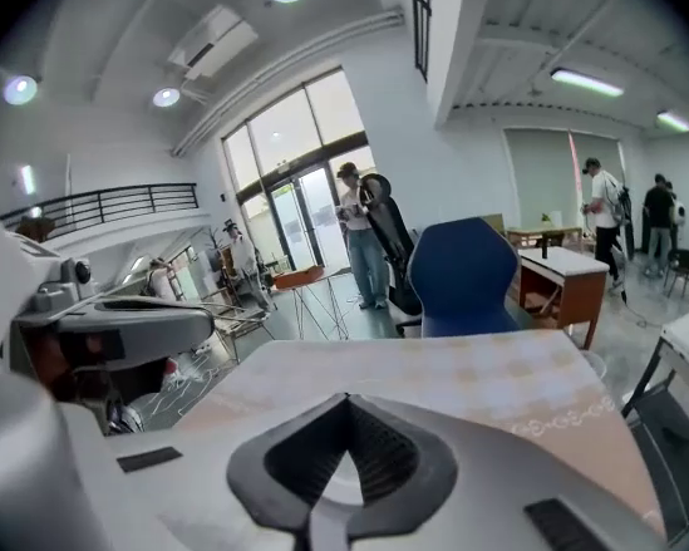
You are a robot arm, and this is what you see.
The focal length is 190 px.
Q1. Am I right that pixel <431, 244> is closer to the camera than pixel <190, 239>, or not? Return a boolean.
A1. true

Q2. Give me the depth of pixel <225, 266>.
A2. 316 cm

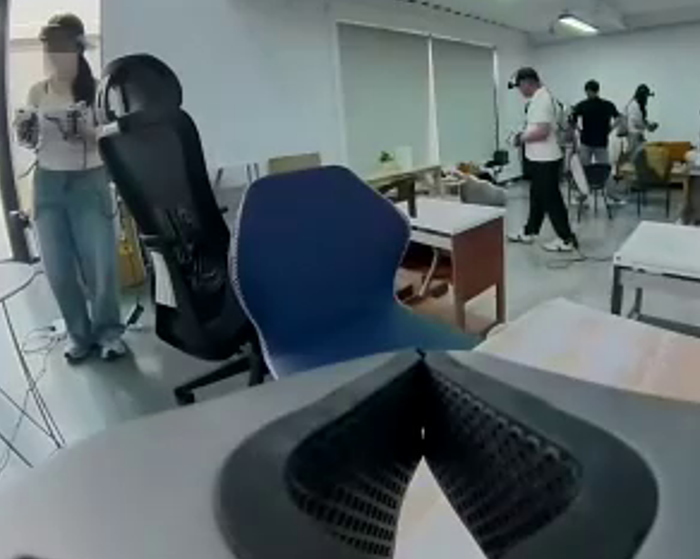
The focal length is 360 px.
Q3. Am I right that pixel <192, 82> is closer to the camera than pixel <185, 279>, or not? Return a boolean.
A3. false

Q4. Give me the depth of pixel <612, 233>.
A4. 293 cm

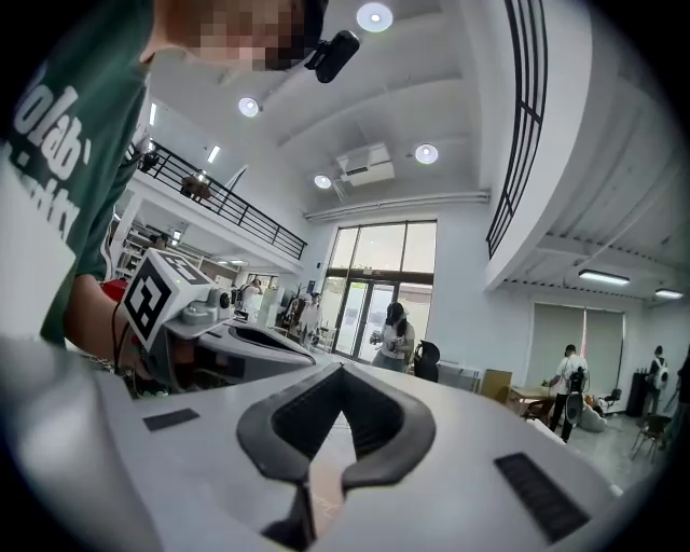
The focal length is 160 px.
Q5. Give me the depth of pixel <401, 247>.
A5. 443 cm

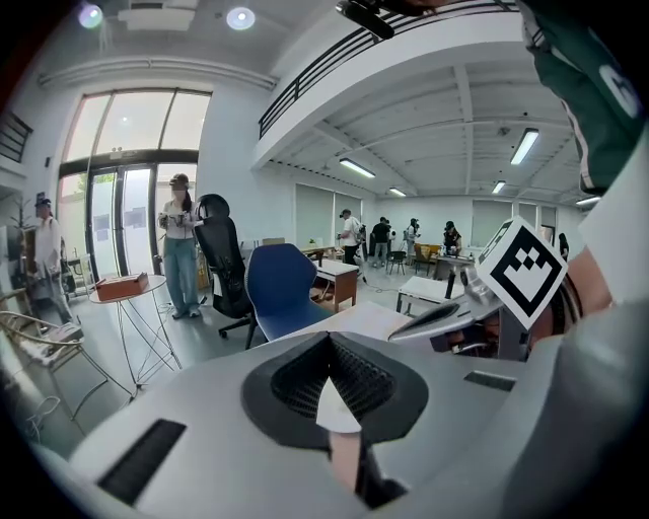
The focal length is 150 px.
Q6. Give me the depth of pixel <279, 138>.
A6. 194 cm

